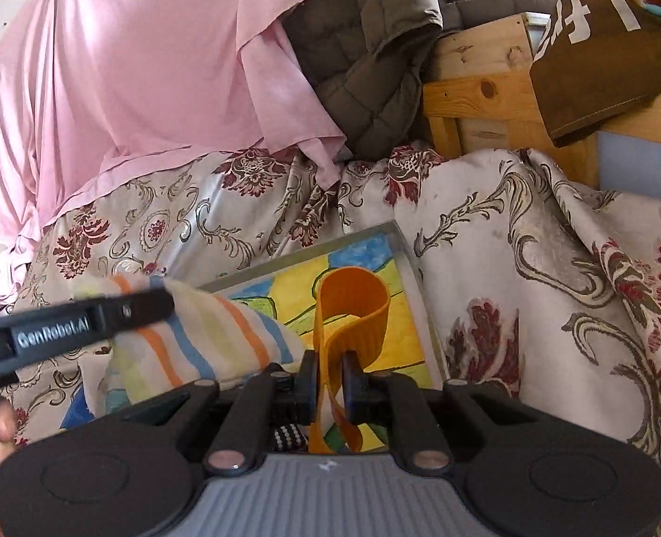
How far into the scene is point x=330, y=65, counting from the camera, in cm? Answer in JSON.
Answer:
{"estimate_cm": 56.3}
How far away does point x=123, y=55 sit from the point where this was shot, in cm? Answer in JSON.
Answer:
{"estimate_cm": 70.7}
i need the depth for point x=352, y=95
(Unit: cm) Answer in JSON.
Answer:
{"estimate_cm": 53.4}
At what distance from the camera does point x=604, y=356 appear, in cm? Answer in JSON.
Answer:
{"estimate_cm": 10.6}
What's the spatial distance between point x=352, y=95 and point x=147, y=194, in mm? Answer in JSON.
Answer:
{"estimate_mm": 407}
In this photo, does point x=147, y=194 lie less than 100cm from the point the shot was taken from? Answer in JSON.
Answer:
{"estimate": true}
